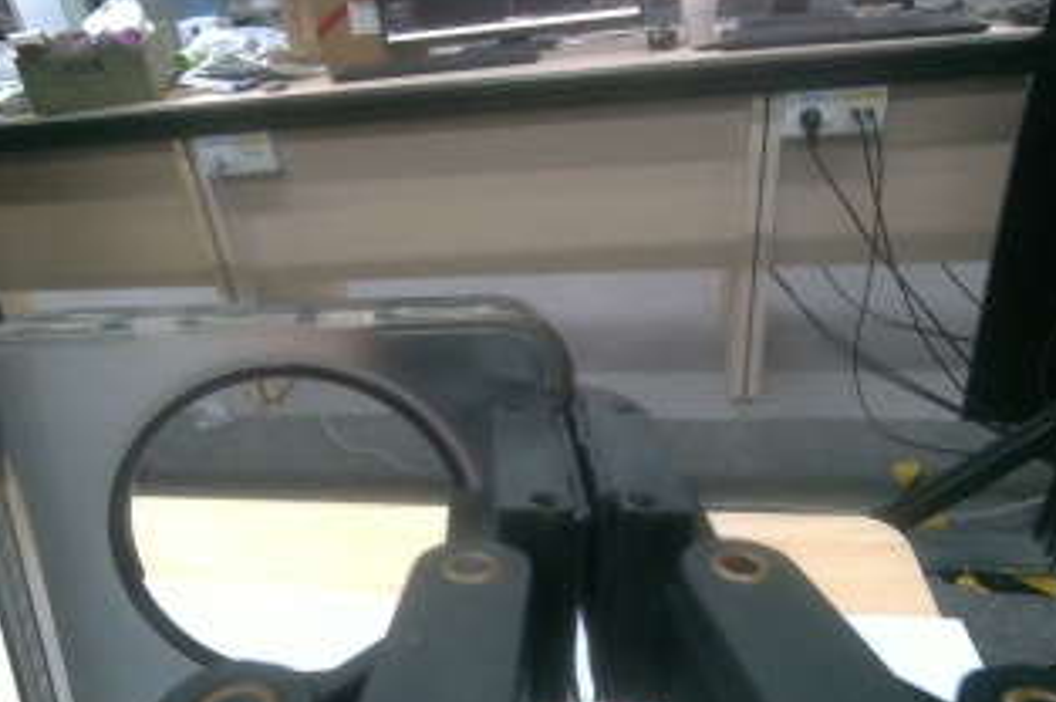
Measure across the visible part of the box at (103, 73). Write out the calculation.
Actual span ≈ 33.5 cm
Edge pixels: (25, 90), (174, 59)
Apparent span = sqrt((174 - 25)^2 + (90 - 59)^2) = 152 px
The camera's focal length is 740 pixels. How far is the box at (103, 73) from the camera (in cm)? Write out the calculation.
Distance from the camera = focal length * actual span / apparent span = 740 * 33.5 / 152 = 163.1 cm
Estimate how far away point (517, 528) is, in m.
0.079
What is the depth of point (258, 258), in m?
1.720
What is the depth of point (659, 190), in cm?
151.9
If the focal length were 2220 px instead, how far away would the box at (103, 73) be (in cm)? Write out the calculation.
Distance from the camera = focal length * actual span / apparent span = 2220 * 33.5 / 152 = 489.3 cm
